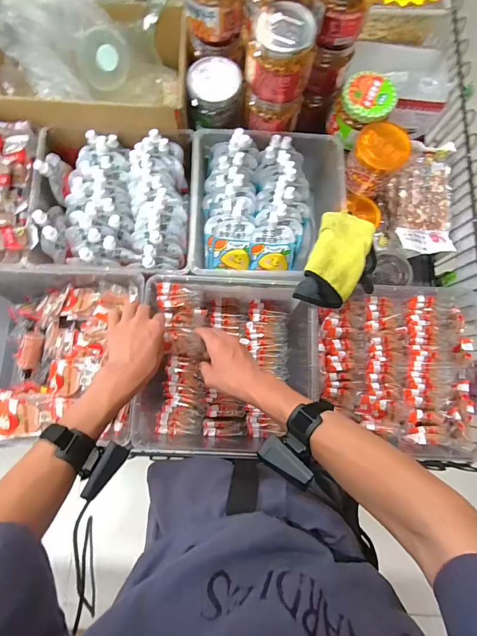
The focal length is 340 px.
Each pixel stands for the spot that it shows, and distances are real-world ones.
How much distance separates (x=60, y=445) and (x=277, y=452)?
25.5 centimetres

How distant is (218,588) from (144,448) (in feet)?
1.051

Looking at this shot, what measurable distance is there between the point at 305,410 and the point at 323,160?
1.872 ft

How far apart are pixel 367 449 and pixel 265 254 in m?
0.444

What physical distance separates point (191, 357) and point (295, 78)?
521 mm

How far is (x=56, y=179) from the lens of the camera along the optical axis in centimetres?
64.3

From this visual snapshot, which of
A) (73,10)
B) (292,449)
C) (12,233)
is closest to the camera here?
(292,449)

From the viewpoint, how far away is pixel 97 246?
629 mm

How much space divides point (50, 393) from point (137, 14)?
72.5 cm

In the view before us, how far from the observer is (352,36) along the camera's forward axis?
23.49 inches

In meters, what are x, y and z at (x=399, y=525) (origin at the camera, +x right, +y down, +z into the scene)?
(0.146, 0.188, 0.305)

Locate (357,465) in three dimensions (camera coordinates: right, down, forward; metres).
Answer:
(0.121, 0.150, 0.345)

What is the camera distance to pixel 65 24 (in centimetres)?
65.0

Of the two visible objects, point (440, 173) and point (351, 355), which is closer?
point (351, 355)

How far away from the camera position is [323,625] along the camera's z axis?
0.251 m

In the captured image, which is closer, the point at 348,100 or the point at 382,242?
the point at 348,100

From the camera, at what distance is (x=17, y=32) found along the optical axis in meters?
0.621

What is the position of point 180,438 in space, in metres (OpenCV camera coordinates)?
(-0.106, 0.220, 0.616)

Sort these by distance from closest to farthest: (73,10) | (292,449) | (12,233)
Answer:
(292,449), (12,233), (73,10)

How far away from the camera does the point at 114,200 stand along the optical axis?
2.144ft

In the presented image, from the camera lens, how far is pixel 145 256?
0.588 meters

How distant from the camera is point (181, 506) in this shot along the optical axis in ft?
1.271

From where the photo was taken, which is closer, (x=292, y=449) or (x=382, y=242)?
(x=292, y=449)
